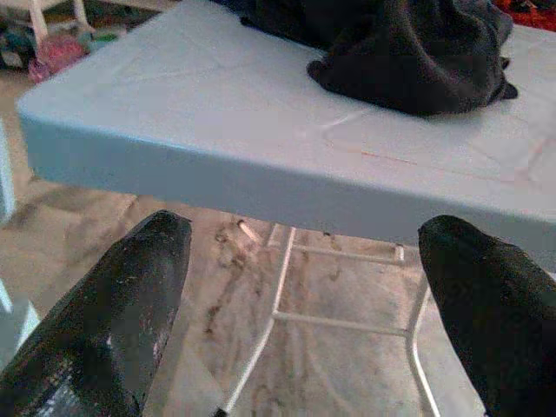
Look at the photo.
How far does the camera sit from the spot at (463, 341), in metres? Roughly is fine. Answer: 0.08 m
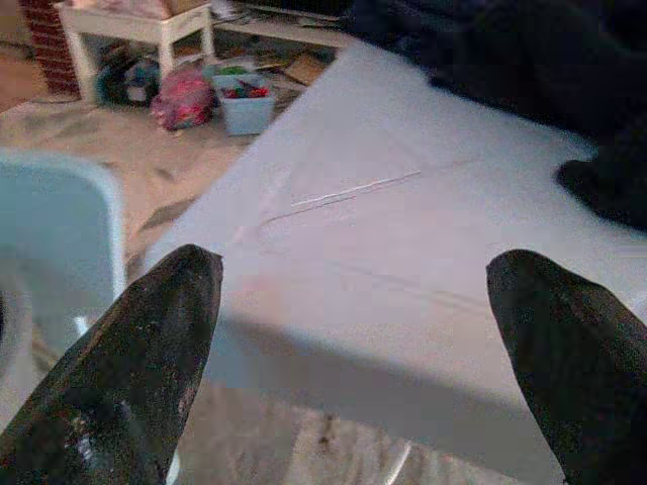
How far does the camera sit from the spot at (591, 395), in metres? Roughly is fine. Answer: 0.07 m
